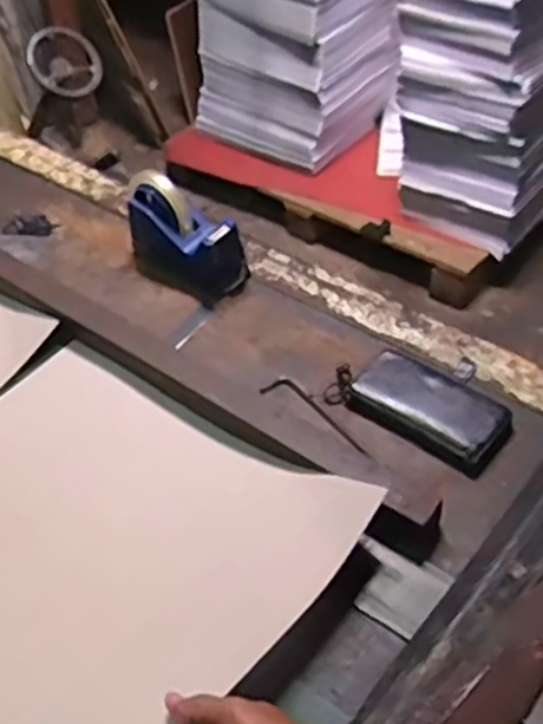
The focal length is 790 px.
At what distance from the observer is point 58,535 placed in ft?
2.516

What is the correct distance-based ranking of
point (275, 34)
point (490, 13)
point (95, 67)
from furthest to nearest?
point (275, 34)
point (490, 13)
point (95, 67)

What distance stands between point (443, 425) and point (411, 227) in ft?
4.821

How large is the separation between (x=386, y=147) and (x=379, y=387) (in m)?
1.931

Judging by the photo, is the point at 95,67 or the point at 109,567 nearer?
the point at 109,567

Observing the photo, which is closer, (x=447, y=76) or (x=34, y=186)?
(x=34, y=186)

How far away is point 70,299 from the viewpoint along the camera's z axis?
93.8 cm

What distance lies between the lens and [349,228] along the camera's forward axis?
225.9cm

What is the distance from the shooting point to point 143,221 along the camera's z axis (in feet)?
3.278

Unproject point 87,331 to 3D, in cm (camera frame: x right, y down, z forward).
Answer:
(-21.1, -3.5, 90.1)

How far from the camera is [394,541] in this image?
0.703 m

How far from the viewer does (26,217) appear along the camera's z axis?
111.6 centimetres

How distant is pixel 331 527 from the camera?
0.711m

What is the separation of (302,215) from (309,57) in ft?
1.428

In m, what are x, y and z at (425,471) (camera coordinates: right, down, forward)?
(0.150, 0.108, 0.770)

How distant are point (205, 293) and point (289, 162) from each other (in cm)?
154.7

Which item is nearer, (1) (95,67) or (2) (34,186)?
(2) (34,186)

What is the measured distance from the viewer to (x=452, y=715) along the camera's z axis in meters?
0.588

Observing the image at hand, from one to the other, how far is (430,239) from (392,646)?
5.407 ft

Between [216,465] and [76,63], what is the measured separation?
90.5 centimetres

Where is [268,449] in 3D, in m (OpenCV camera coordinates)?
(-0.003, 0.086, 0.774)

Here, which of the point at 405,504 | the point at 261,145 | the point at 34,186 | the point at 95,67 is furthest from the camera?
the point at 261,145

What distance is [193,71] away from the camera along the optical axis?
2.755 m
